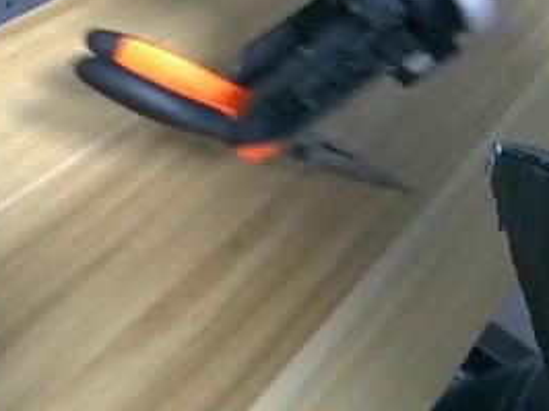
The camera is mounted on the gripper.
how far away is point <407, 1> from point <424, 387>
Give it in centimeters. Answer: About 16.4 centimetres.
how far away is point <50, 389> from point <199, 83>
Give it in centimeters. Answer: About 13.8 centimetres.
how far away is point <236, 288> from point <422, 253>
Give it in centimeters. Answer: About 10.2 centimetres.
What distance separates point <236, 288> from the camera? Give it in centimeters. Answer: About 37.3 centimetres.
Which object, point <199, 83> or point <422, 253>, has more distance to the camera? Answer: Point <422, 253>.
